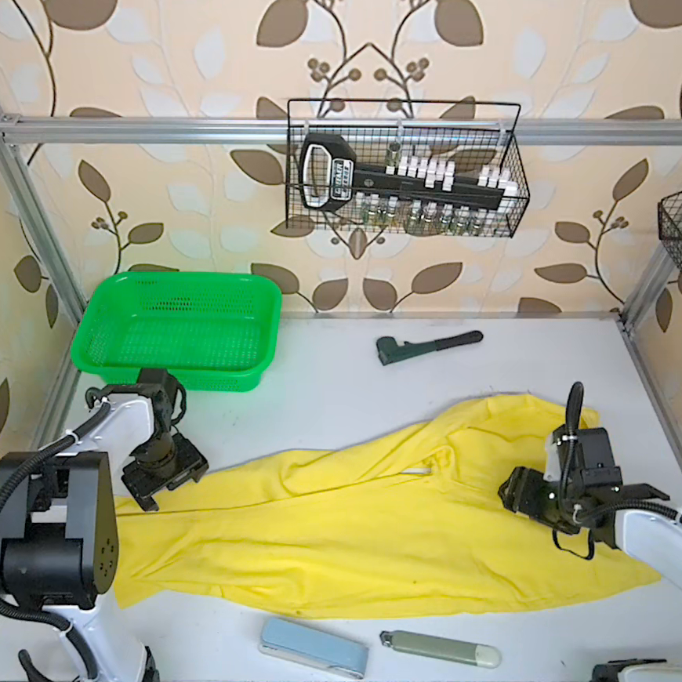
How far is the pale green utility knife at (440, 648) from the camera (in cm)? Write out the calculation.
Edge pixels: (379, 638), (500, 658)
Physical size ≈ 16.9 cm
Size in pixels = √((500 − 379)² + (658 − 638)²) = 123 px
Focal length ≈ 580 px
Distance = focal length × physical size ÷ size in pixels = 580 × 16.9 ÷ 123 = 79.7 cm
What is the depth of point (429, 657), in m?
0.808
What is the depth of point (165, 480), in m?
0.843
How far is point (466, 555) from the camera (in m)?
0.903
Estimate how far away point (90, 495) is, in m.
0.501
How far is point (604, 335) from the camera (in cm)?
121.2
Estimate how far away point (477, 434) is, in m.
1.009
